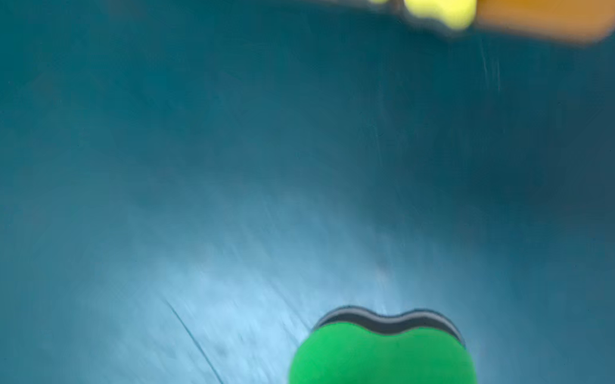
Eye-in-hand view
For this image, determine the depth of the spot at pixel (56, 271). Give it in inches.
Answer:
10.1 in.
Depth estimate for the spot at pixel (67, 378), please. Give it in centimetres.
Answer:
25.6 cm.
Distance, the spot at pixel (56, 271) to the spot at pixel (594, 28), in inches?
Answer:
13.1 in.
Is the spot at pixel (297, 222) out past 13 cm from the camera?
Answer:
Yep.
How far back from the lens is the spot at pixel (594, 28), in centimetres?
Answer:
20.1 cm.
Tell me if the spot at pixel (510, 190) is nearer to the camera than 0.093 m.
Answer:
Nope.
